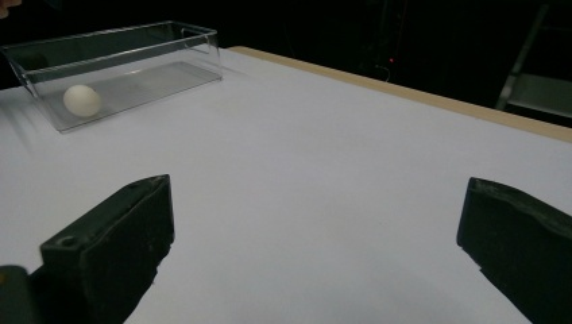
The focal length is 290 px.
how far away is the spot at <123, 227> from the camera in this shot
I'd say 6.2 cm.

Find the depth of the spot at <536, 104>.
148.6 cm, roughly.

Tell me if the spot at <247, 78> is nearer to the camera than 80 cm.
Yes.

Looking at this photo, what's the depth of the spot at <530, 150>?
31.5 cm.

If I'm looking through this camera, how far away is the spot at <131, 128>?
About 37.3 cm.

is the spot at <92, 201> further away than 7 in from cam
Yes.

